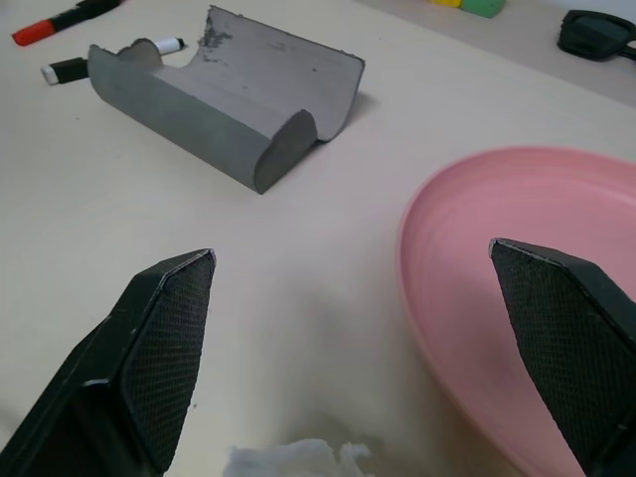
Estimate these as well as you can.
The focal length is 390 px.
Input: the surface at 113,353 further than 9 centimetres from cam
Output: no
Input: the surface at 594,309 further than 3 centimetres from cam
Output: yes
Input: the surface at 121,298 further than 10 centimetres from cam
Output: no
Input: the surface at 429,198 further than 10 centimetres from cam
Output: yes
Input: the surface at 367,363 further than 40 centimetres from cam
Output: no
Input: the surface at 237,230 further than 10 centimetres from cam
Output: yes
